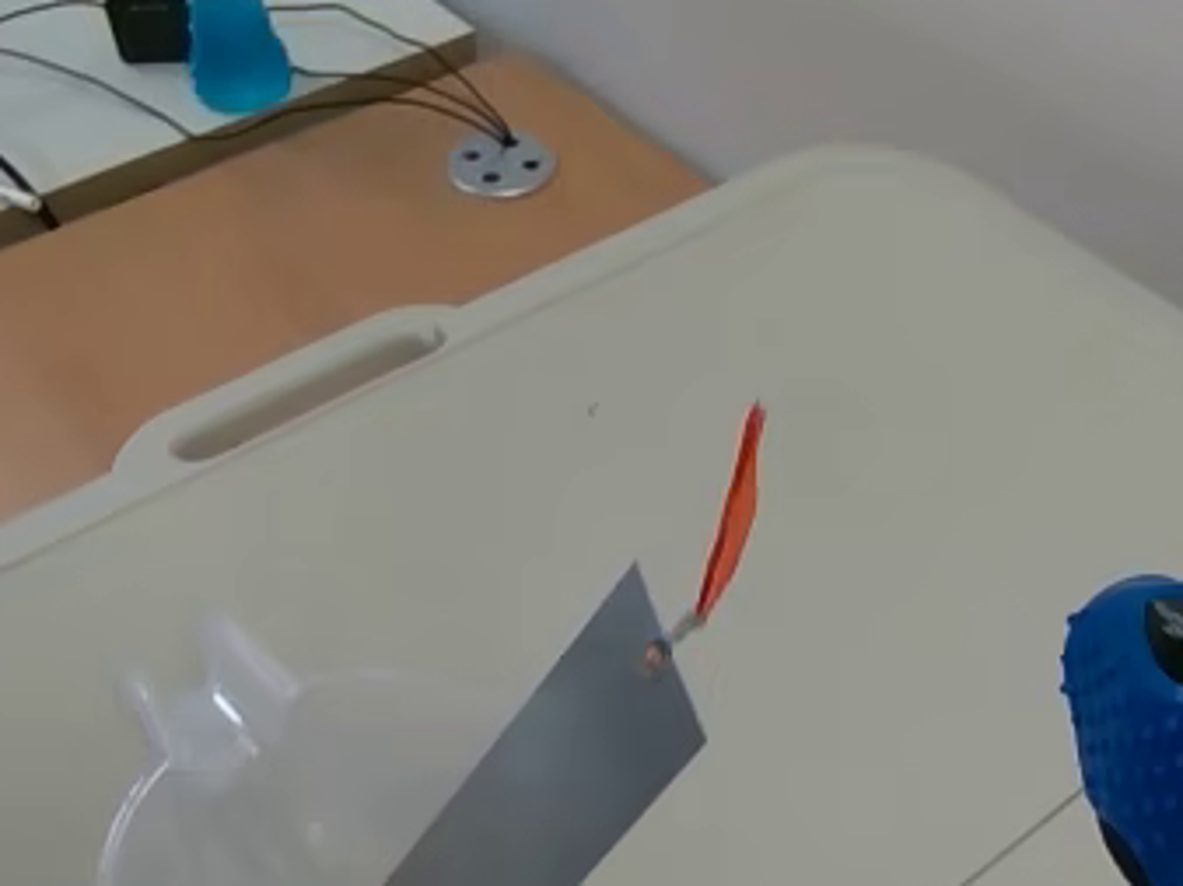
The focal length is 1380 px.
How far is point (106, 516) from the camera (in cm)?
42.7
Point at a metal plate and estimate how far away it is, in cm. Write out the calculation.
Pixel: (488, 169)
Edge pixels: (449, 164), (554, 164)
Size in the image = 554 − 449 = 105 px
Physical size ≈ 7.1 cm
Depth = focal length × physical size / size in the image = 1380 × 7.1 / 105 = 93.3 cm
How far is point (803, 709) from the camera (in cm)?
38.9
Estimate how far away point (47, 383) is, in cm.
78.8
